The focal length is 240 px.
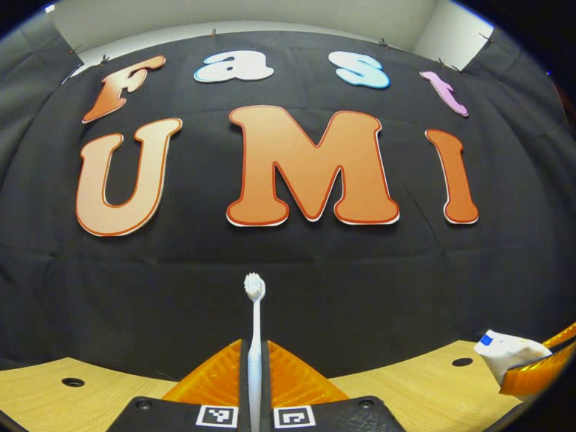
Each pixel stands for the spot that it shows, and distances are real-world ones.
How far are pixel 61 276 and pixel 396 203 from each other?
86.9cm

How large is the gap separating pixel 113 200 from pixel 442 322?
91.7 cm

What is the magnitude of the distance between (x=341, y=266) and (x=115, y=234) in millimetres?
502

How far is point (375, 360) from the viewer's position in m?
0.434

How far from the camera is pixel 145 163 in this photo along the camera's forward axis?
0.466m

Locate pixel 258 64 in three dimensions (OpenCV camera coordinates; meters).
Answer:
(-0.071, -0.563, 0.618)

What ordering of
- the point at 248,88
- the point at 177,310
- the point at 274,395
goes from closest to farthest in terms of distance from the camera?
the point at 274,395, the point at 177,310, the point at 248,88

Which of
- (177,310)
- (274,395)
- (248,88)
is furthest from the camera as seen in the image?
(248,88)

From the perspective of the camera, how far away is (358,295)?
469 mm

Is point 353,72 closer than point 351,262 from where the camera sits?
No

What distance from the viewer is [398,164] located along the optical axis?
56.7 cm

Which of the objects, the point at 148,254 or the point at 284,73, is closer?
the point at 148,254

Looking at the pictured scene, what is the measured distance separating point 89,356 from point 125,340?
6.29 inches

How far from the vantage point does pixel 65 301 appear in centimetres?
35.7

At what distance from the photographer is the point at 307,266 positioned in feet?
1.521

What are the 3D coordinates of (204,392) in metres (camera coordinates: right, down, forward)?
(-0.030, 0.079, 0.064)

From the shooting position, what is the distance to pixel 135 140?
48.0 centimetres

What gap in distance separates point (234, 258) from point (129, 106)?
0.587 meters

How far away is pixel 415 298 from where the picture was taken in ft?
1.563

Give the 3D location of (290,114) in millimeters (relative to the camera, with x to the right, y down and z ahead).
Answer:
(14, -293, 552)

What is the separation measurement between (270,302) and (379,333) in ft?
0.899

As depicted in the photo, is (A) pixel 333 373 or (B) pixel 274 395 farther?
(A) pixel 333 373

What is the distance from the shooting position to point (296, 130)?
1.750 ft
